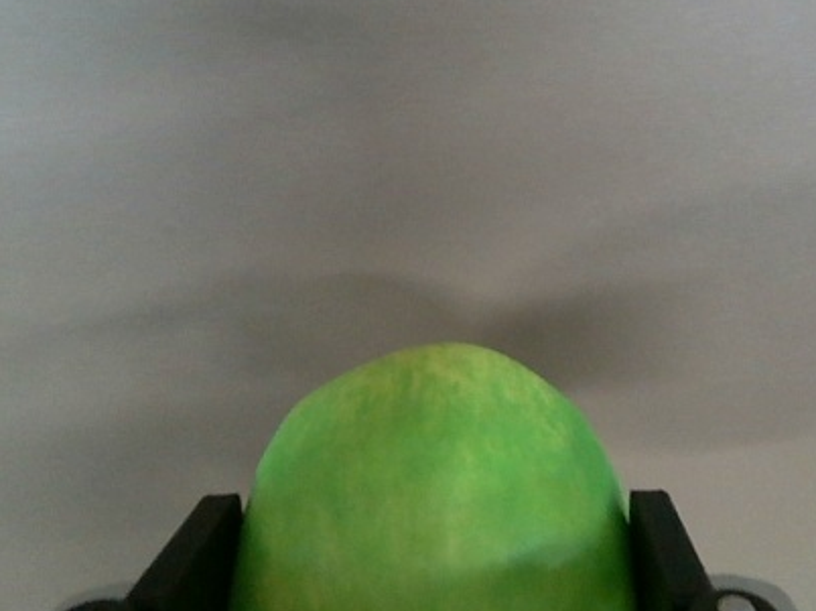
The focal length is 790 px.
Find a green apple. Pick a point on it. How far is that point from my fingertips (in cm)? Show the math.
Where the fingertips would meet: at (435, 516), depth ≈ 16.4 cm
Green apple: at (431, 563), depth ≈ 12.2 cm
Ahead = object depth - fingertip depth = 12.2 - 16.4 = -4.2 cm
Right of the fingertips ≈ 0.2 cm
Down from the fingertips ≈ -0.8 cm
Straight-line distance = √(ahead² + right² + down²) = √((-4.2)² + 0.2² + (-0.8)²) = 4.3 cm
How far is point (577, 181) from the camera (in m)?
0.207
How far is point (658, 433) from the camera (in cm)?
24.3
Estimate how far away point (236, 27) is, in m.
0.192
